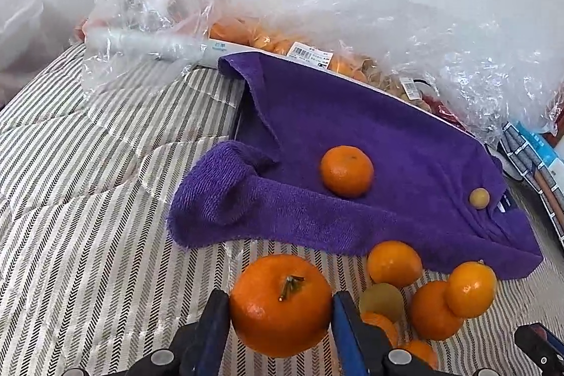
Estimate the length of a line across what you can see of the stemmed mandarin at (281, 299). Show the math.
Physical size ≈ 4.0 cm
Edge pixels: (281, 254), (281, 358)
Size in pixels = 358 − 254 = 104 px
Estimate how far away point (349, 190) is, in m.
0.225
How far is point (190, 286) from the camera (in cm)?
16.3
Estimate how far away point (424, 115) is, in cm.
34.8
